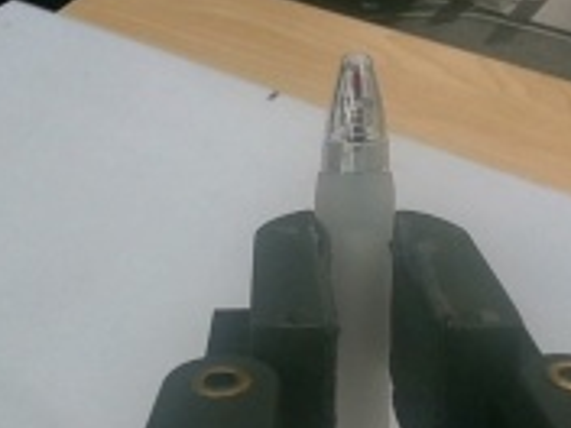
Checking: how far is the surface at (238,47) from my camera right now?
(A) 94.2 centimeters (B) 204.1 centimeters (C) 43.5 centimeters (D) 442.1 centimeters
C
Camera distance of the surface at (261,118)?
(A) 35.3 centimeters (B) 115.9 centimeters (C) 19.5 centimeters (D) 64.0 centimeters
A
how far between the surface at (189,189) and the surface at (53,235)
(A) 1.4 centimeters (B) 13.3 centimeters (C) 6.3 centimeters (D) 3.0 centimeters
C
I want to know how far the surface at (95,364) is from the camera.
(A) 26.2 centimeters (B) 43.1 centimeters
A
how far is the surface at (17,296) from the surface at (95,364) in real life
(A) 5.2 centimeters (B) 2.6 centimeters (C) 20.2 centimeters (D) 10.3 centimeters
A
